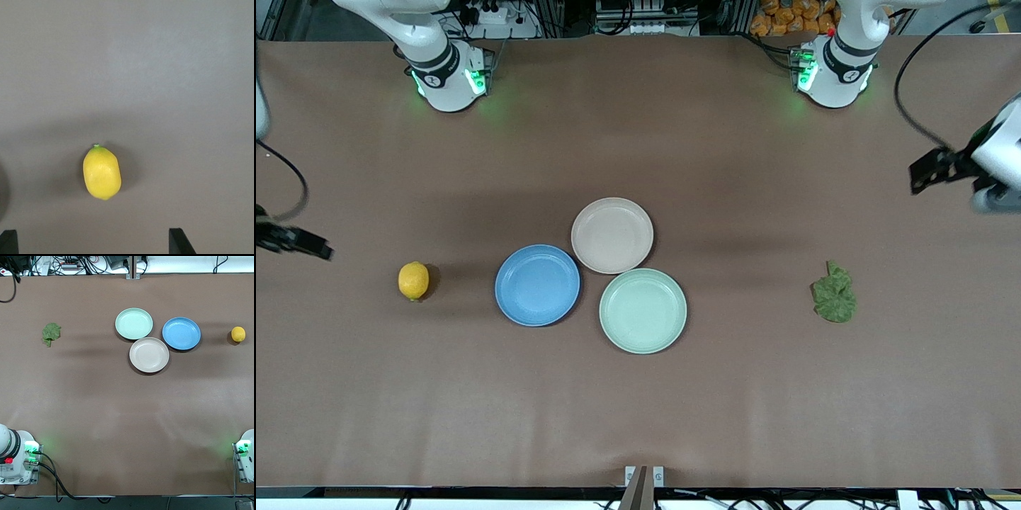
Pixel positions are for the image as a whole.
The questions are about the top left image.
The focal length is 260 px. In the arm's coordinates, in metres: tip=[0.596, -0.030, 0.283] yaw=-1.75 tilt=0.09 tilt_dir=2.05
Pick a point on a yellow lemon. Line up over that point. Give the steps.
Yellow lemon: pixel (102, 171)
Where the gripper would land: (115, 145)
Offset right in the picture ~ -0.017 m
Offset up in the picture ~ -0.030 m
Picture right, in the arm's axes = (cos(yaw), sin(yaw)) = (cos(-1.75), sin(-1.75)) = (-0.178, -0.984)
Picture up, in the arm's axes = (-sin(yaw), cos(yaw)) = (0.984, -0.178)
Move = offset right * picture right + offset up * picture up = -0.017 * (-0.178, -0.984) + (-0.030) * (0.984, -0.178) = (-0.026, 0.022) m
New position = tip + move = (0.596, -0.030) + (-0.026, 0.022) = (0.570, -0.008) m
Length of the move = sqrt((-0.026)**2 + 0.022**2) = 0.034 m
Lined up already (within 0.02 m)? 0.034 >= 0.02, so no
